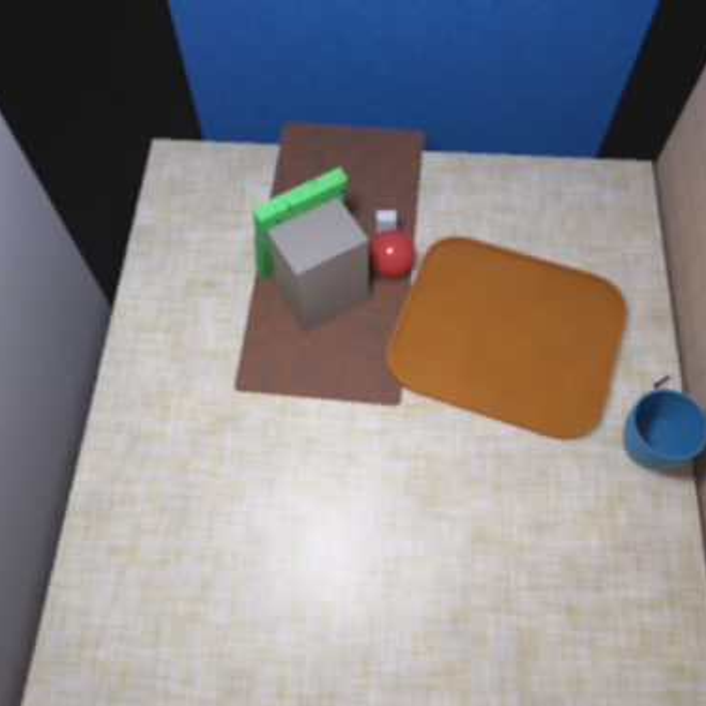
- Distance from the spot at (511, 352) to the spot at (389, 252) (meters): 0.211
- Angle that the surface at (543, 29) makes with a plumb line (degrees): 0
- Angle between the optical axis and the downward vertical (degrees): 27
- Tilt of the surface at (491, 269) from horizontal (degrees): 0
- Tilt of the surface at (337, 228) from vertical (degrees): 90
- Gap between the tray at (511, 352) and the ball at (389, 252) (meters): 0.012
